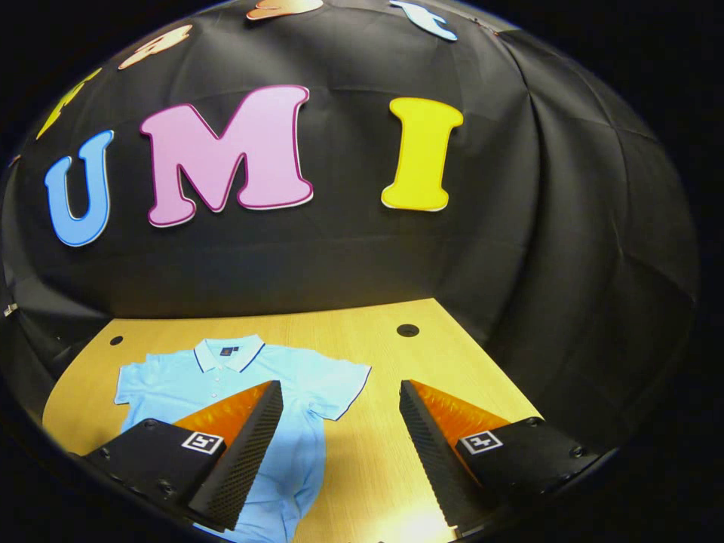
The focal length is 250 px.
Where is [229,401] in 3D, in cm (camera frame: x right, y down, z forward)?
(-7.1, 8.2, 10.1)

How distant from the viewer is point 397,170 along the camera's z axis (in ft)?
1.561

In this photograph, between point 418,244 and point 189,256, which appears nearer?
point 189,256

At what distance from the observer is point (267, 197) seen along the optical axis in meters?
0.432

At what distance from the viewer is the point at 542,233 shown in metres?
0.521

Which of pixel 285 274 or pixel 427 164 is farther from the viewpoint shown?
pixel 285 274

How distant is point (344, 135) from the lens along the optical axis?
1.354 ft

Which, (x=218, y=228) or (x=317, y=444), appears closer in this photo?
(x=317, y=444)

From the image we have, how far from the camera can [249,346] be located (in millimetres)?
479

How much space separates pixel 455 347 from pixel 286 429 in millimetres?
393

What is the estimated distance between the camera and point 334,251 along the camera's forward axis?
1.790 feet

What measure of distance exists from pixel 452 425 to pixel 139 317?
2.871ft

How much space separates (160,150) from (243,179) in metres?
0.216

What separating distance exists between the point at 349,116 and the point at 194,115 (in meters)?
0.318

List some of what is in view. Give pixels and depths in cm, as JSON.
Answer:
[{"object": "light blue polo shirt", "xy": [218, 384], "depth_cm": 35.9}, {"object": "wooden table", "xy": [385, 446], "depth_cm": 26.2}]

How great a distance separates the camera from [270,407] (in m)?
0.110

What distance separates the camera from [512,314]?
606 millimetres

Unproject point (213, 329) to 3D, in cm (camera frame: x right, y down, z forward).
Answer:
(-39.9, 17.6, 54.7)
